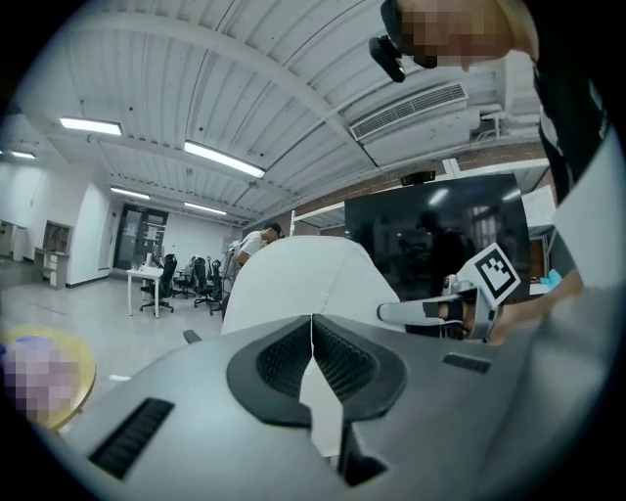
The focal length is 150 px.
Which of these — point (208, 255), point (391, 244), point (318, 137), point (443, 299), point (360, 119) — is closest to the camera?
point (443, 299)

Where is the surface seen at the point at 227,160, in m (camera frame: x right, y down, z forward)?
(-1.147, -1.174, 1.715)

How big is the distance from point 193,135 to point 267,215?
109.47 inches

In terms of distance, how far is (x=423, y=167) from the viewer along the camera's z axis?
1505 mm

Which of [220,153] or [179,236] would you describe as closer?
[220,153]

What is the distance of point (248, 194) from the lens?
3496 millimetres

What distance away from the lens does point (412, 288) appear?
0.765 m

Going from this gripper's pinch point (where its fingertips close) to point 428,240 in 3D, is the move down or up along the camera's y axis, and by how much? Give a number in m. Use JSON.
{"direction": "up", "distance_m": 0.087}

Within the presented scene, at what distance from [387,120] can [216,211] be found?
430.3 centimetres

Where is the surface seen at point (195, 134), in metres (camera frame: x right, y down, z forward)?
(-1.689, -1.633, 1.510)

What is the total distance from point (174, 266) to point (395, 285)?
133.56 inches

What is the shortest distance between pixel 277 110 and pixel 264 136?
483 mm

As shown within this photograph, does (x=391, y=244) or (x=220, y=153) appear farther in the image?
(x=220, y=153)

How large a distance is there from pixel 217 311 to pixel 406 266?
3.385 metres

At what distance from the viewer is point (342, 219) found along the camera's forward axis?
6.809 ft

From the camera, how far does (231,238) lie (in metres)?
4.830

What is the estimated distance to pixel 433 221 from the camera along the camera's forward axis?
2.376 ft

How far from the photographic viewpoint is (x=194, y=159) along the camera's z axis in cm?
192.6

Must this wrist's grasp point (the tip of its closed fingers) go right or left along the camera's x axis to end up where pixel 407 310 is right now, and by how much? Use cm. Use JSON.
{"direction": "right", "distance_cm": 10.6}

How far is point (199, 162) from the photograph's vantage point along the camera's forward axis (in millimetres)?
1995

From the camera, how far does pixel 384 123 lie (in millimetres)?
1171

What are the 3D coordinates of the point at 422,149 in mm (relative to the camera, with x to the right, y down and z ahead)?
(1348, -1174, 1343)

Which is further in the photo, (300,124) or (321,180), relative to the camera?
(321,180)

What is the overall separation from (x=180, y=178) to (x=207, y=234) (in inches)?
85.19

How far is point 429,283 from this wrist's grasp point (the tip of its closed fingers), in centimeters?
92.5

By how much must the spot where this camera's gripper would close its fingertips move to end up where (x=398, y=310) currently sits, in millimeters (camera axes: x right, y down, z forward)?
(99, 26, 46)

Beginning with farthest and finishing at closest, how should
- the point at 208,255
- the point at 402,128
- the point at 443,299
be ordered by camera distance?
the point at 208,255 > the point at 402,128 > the point at 443,299
